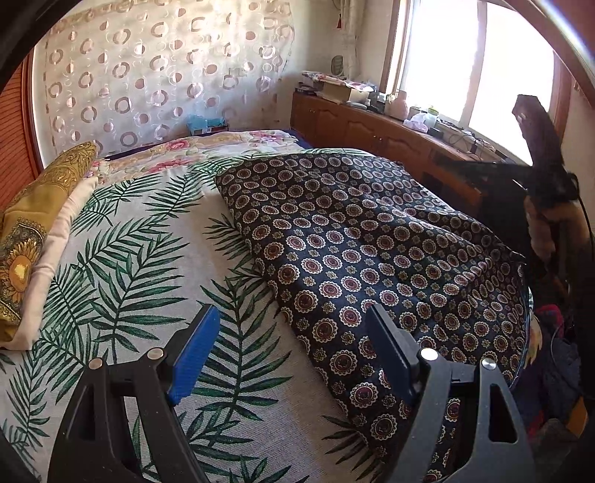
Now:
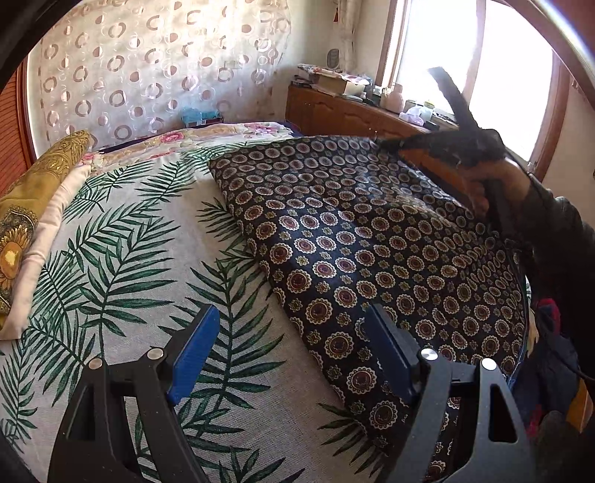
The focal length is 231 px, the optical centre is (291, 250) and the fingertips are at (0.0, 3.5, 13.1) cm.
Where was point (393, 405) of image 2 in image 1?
[393, 418]
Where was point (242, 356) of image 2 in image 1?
[252, 372]
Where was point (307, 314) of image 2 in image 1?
[314, 333]
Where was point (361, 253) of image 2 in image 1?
[366, 272]
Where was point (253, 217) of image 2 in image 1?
[260, 237]
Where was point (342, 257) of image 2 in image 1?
[347, 276]
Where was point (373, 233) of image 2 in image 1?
[378, 252]
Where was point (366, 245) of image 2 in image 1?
[371, 263]
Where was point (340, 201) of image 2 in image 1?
[347, 217]
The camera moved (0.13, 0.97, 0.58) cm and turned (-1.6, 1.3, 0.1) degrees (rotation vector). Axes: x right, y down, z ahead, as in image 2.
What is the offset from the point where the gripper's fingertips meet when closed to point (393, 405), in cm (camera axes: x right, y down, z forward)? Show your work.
In image 1: (393, 418)
Lens distortion: too large to triangulate
Estimated depth ≈ 8.9 cm
Right of the camera ≈ 5.2 cm
Down from the camera ≈ 7.9 cm
From the fingertips = (right, down, depth) − fingertips = (5.2, 7.9, 8.9) − (0.0, 3.5, 13.1) = (5.2, 4.4, -4.2) cm
Between the fingers? no
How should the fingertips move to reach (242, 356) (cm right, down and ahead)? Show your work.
In image 1: (252, 372)
Lens distortion: too large to triangulate
Estimated depth ≈ 12.0 cm
Right of the camera ≈ -2.8 cm
Down from the camera ≈ 6.1 cm
From the fingertips = (right, down, depth) − fingertips = (-2.8, 6.1, 12.0) − (0.0, 3.5, 13.1) = (-2.8, 2.6, -1.1) cm
Between the fingers? no
